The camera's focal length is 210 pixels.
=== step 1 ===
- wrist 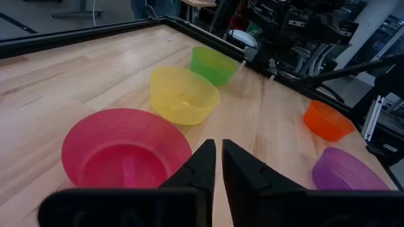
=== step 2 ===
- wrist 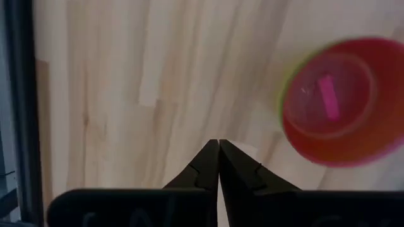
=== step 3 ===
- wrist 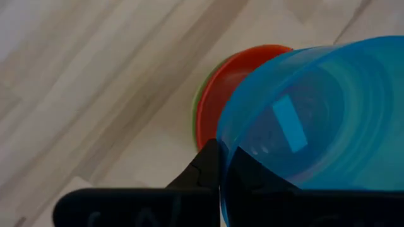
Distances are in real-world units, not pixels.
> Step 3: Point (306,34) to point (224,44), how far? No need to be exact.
About 0.10 metres
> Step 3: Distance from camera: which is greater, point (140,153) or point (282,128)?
Point (140,153)
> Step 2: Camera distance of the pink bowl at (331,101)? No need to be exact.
About 0.23 metres
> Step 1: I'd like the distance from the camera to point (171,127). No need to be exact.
About 0.25 metres
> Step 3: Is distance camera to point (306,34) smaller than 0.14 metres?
No
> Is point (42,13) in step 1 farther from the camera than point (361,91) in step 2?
Yes
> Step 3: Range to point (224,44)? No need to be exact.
About 0.21 metres
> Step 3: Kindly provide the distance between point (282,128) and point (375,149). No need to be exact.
About 0.06 metres
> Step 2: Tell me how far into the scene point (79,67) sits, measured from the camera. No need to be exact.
About 0.25 metres
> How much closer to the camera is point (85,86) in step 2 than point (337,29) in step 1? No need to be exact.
0.20 metres
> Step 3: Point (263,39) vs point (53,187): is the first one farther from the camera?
Yes
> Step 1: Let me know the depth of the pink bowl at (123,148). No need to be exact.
About 0.24 metres
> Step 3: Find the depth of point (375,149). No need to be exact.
About 0.13 metres
